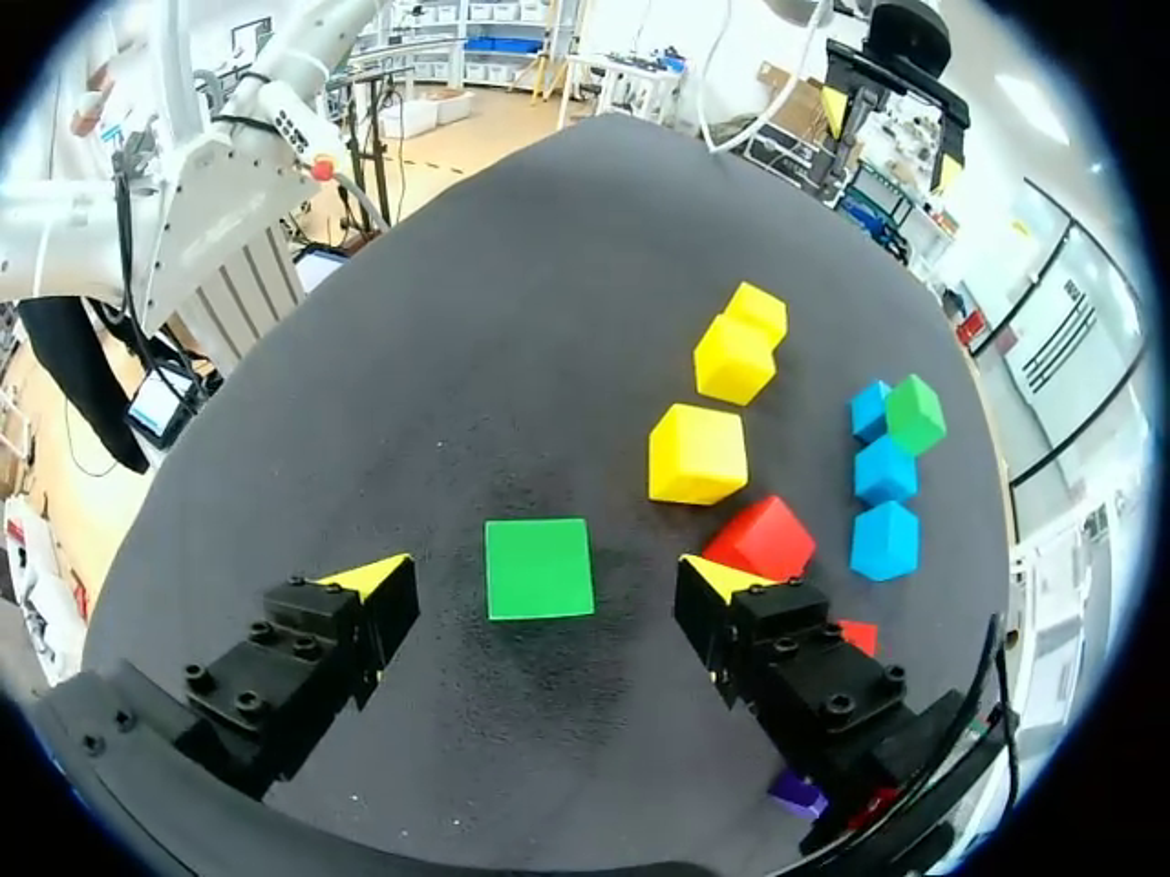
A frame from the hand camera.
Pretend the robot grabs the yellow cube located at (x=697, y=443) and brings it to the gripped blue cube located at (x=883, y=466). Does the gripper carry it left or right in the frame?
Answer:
Right.
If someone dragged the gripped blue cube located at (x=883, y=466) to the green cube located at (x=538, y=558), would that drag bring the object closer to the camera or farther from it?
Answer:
Closer.
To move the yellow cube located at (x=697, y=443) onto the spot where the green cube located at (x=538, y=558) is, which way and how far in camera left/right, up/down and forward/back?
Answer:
Left by 0.056 meters, down by 0.031 meters and back by 0.029 meters.
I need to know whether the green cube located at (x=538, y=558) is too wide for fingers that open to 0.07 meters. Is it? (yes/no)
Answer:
No.
